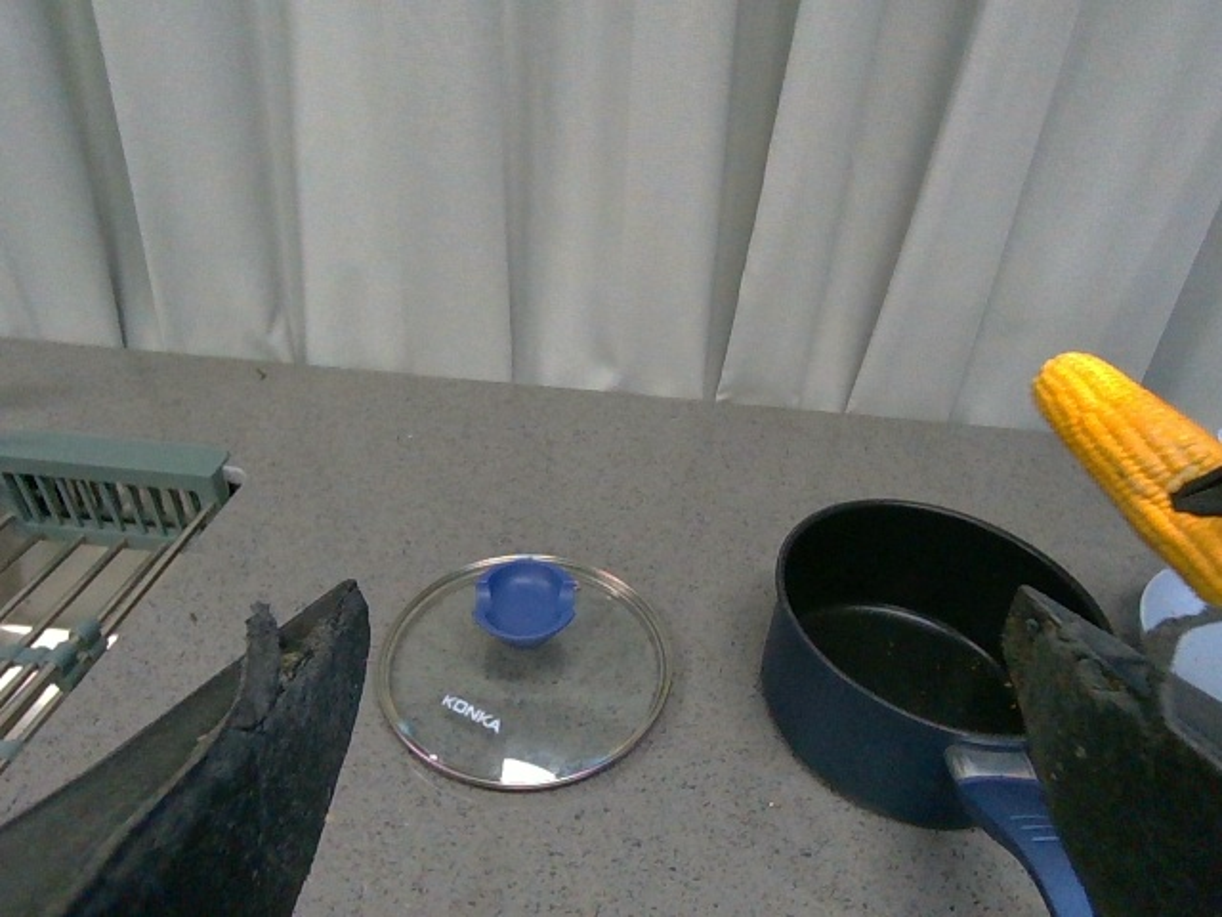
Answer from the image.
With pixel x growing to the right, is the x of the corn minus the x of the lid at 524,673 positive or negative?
positive
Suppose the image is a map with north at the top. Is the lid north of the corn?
no
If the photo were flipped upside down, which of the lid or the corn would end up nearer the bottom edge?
the corn
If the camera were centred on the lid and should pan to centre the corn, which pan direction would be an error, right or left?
left
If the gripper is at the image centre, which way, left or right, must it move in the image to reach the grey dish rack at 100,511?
left
